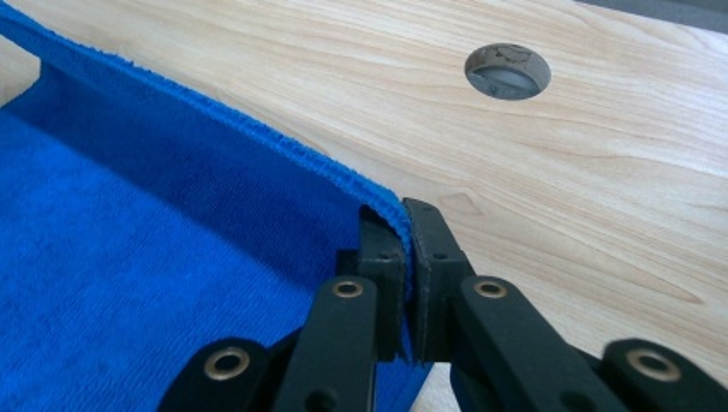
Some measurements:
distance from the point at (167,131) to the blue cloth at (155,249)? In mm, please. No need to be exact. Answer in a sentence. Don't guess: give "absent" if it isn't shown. As the crow flies, the point at (167,131) to the blue cloth at (155,249) is 72 mm.
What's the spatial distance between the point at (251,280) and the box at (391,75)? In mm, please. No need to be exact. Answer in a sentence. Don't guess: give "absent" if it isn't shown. absent
